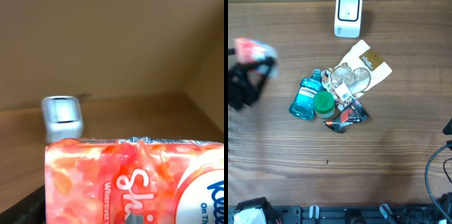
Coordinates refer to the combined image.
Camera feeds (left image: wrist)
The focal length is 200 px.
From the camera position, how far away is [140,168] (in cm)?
7.2

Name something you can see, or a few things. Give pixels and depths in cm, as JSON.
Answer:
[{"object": "pink-and-red Kleenex tissue pack", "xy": [141, 180], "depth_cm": 7.2}]

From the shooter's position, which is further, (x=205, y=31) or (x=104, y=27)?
(x=205, y=31)

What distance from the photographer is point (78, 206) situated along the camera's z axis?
7.3cm

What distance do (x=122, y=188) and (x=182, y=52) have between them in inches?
36.07

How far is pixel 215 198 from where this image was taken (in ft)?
0.23

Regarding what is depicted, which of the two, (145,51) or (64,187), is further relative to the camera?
(145,51)

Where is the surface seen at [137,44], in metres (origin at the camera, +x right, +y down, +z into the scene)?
(0.092, -0.246, 0.723)

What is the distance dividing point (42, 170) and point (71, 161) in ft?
1.76

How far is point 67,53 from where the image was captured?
0.62 m

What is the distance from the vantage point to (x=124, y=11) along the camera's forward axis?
1.988 feet

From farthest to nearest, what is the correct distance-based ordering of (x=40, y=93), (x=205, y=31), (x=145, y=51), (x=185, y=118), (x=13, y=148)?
(x=185, y=118), (x=205, y=31), (x=145, y=51), (x=40, y=93), (x=13, y=148)

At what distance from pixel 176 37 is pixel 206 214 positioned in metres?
0.82

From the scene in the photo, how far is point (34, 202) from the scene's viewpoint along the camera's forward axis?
7.2 cm

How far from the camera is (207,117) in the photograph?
3.354 ft

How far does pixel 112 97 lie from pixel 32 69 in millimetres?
357

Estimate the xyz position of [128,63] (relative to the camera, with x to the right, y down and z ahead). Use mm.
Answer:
(65, -185, 776)

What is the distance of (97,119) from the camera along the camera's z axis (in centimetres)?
75.9
